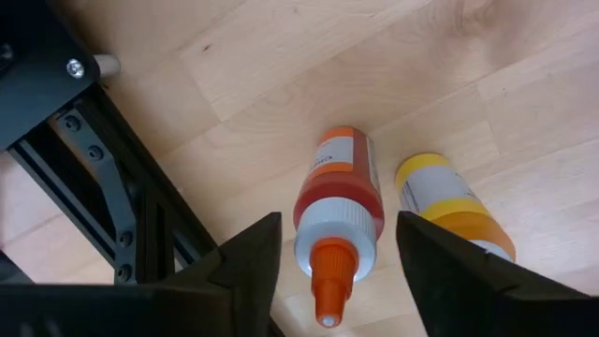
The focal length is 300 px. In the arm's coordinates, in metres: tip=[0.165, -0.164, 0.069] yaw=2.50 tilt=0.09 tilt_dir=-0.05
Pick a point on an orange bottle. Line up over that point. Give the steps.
Orange bottle: pixel (337, 211)
Going straight down, the gripper lands at: (330, 224)
Gap right in the image ≈ 0.002 m
Gap up in the image ≈ 0.011 m
Image right, in the arm's axes = (cos(yaw), sin(yaw)) = (cos(2.50), sin(2.50)) = (-0.801, 0.598)
Image up, in the arm's axes = (-sin(yaw), cos(yaw)) = (-0.598, -0.801)
Move = gap right · image right + gap up · image up = 0.002 · (-0.801, 0.598) + 0.011 · (-0.598, -0.801) = (-0.008, -0.008) m
Goal = tip + move = (0.165, -0.164) + (-0.008, -0.008) = (0.157, -0.172) m
Distance to move = √((-0.008)² + (-0.008)²) = 0.011 m
Lined up to begin with (within 0.02 m)? 0.011 < 0.02, so yes
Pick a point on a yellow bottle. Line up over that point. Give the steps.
Yellow bottle: pixel (448, 208)
Going straight down, the gripper lands at: (330, 224)
Gap right in the image ≈ 0.048 m
Gap up in the image ≈ -0.001 m
Image right, in the arm's axes = (cos(yaw), sin(yaw)) = (cos(2.50), sin(2.50)) = (-0.801, 0.598)
Image up, in the arm's axes = (-sin(yaw), cos(yaw)) = (-0.598, -0.801)
Move = gap right · image right + gap up · image up = 0.048 · (-0.801, 0.598) + (-0.001) · (-0.598, -0.801) = (-0.038, 0.030) m
Goal = tip + move = (0.165, -0.164) + (-0.038, 0.030) = (0.127, -0.134) m
Distance to move = √((-0.038)² + 0.030²) = 0.048 m
Lined up to begin with (within 0.02 m)? 0.048 ≥ 0.02, so no
